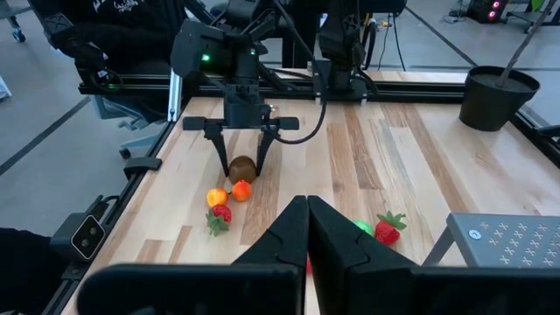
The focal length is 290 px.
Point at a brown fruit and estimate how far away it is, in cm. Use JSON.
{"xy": [241, 165], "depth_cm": 46.1}
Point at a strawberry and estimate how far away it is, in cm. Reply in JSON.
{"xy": [389, 226], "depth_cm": 37.5}
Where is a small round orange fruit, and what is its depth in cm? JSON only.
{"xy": [216, 196], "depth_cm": 41.5}
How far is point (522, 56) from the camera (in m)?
3.141
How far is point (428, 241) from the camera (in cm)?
38.8
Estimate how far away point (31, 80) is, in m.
2.684
